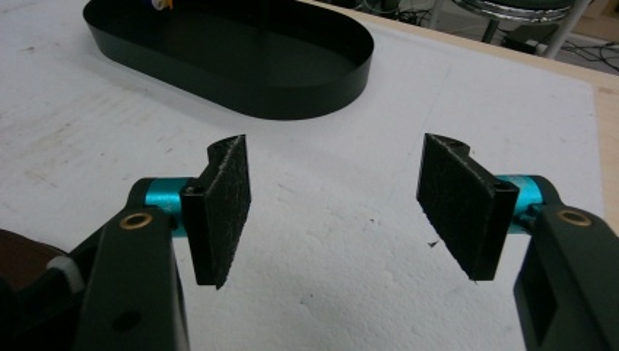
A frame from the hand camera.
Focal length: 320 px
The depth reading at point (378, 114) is 25.5cm.
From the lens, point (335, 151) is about 22.5cm away.
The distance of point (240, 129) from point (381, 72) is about 15.0cm.
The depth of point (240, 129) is 23.7cm.
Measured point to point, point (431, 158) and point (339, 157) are 12.0cm apart.
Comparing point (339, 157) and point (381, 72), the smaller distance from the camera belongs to point (339, 157).
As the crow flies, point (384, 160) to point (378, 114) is 5.2cm.
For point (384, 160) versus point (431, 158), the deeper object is point (384, 160).
